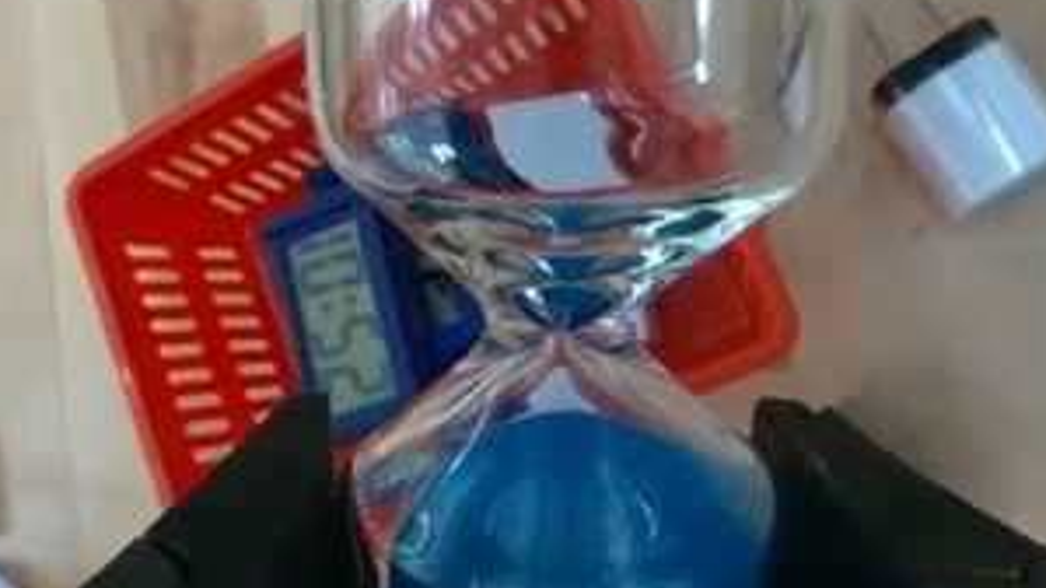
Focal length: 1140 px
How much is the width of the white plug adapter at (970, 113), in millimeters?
28 mm

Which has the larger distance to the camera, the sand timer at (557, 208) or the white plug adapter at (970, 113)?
the white plug adapter

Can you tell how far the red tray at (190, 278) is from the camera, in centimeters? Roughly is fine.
30 cm

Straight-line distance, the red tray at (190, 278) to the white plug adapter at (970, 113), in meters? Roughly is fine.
0.19 m

